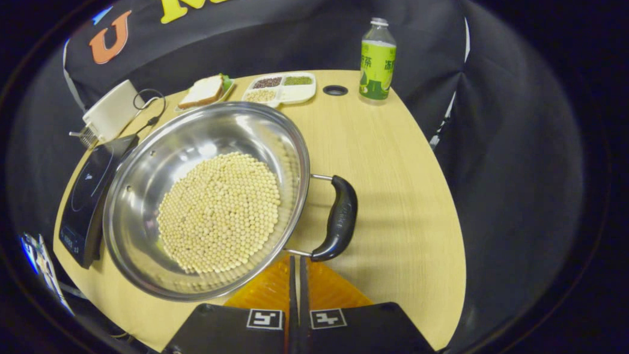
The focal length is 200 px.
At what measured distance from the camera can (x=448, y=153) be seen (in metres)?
0.792

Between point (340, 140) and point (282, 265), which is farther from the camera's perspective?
point (340, 140)

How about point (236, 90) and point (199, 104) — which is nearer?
point (199, 104)

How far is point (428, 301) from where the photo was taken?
14.2 cm

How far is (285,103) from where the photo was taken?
36.6 cm

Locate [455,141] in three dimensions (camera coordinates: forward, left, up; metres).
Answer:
(0.706, -0.653, 0.187)

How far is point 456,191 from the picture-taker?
0.729 meters

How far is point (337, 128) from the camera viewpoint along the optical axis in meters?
0.317

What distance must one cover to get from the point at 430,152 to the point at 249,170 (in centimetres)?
27.8

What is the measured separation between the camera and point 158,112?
0.433m

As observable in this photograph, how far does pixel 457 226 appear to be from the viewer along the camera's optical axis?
0.195m

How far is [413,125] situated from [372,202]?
206 mm

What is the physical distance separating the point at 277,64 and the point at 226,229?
65.2 centimetres

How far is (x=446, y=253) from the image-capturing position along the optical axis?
17.6cm

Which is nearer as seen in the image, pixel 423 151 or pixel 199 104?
pixel 423 151

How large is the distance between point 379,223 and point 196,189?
0.786 ft

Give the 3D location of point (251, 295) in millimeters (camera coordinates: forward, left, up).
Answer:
(82, 32, -72)

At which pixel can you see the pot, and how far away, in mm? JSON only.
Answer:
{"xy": [206, 199], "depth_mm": 219}
